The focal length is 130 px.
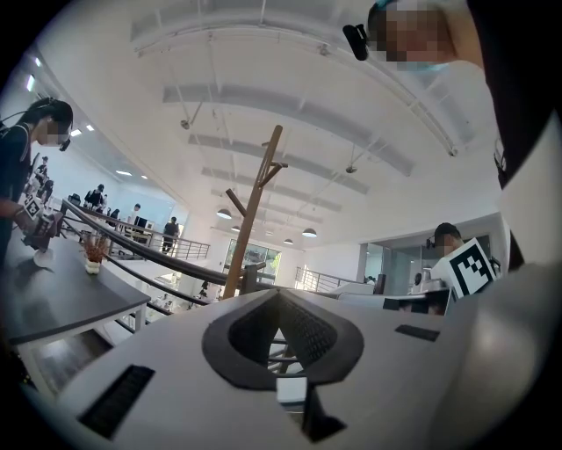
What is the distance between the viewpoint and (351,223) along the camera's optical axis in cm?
448.7

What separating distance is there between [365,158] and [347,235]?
280.4 centimetres

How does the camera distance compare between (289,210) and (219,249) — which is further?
(219,249)

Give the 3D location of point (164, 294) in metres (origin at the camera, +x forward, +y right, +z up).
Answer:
(3.708, -4.329, -2.637)

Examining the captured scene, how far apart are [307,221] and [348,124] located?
471.4cm

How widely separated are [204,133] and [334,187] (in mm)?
4150

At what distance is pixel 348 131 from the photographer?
2151mm

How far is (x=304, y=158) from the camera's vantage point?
131.82 inches

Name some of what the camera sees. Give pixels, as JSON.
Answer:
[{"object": "ceiling", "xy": [263, 88]}]

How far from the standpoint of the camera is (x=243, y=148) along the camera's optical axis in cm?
334.1

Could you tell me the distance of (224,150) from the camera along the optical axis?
3.486 m

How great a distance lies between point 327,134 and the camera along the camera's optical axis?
218.9 centimetres

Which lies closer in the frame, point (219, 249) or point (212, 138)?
point (212, 138)

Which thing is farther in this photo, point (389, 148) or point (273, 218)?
point (273, 218)

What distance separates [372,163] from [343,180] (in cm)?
94.1

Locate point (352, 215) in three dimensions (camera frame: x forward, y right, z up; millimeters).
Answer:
(4528, 2666, 331)

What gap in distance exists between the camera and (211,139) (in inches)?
124.41

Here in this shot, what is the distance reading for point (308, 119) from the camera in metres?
2.060
